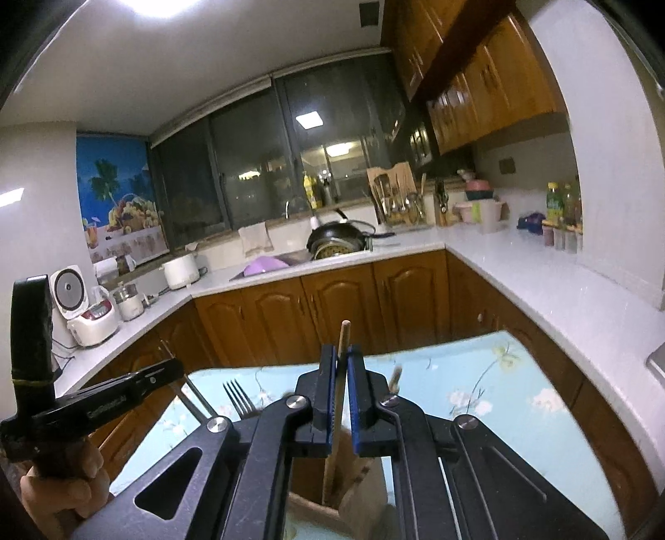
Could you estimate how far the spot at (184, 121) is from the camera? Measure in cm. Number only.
160.3
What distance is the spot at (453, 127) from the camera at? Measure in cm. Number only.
114.0
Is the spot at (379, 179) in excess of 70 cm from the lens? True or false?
True.
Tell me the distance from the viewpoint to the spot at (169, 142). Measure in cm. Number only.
171.0
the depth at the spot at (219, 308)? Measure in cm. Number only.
135.4
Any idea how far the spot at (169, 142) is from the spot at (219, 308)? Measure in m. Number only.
1.730
